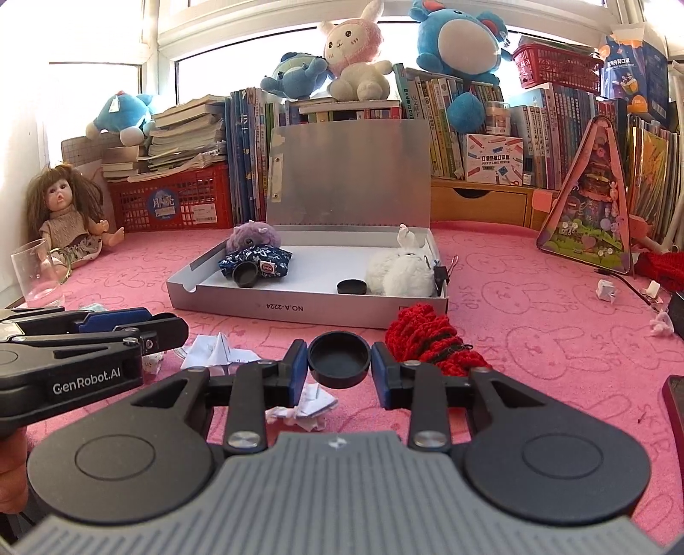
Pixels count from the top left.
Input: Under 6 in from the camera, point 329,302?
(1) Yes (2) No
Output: 2
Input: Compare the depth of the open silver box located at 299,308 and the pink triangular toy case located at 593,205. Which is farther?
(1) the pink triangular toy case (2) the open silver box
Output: 1
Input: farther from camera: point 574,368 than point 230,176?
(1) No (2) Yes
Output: 1
